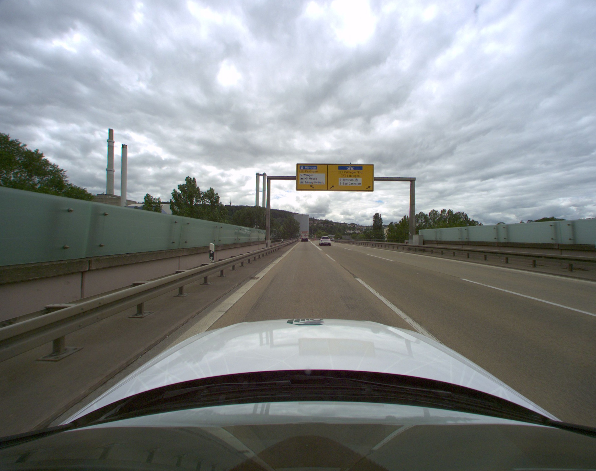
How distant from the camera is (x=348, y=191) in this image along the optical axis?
23.3 metres

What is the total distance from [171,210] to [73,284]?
1051 inches

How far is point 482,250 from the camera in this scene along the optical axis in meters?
12.5

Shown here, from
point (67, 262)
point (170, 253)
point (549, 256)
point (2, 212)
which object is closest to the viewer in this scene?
point (2, 212)

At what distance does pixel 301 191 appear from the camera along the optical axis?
23053 mm

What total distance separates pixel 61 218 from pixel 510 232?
689 inches

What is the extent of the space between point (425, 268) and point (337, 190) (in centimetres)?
1450

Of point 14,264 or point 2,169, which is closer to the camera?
point 14,264

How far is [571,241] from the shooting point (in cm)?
951

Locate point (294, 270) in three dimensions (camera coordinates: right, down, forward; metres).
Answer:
(-0.32, 1.61, 9.93)

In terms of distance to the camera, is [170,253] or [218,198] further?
[218,198]

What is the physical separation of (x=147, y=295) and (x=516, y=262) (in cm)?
1548

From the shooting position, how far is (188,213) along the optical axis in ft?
86.3

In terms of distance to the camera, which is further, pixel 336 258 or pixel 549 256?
pixel 336 258

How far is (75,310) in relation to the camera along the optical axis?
8.39ft

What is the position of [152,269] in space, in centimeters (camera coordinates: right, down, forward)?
(-388, 90, 578)

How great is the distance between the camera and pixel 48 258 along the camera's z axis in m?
3.46

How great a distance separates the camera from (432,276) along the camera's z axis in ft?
26.4

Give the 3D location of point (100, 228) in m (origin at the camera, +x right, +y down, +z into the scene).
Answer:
(-3.89, -0.10, 4.29)

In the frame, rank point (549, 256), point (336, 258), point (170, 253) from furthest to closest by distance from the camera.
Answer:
point (336, 258) → point (549, 256) → point (170, 253)

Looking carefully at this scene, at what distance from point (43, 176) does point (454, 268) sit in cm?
4022

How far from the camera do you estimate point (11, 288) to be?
3009mm

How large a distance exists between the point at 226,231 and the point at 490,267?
1262 centimetres
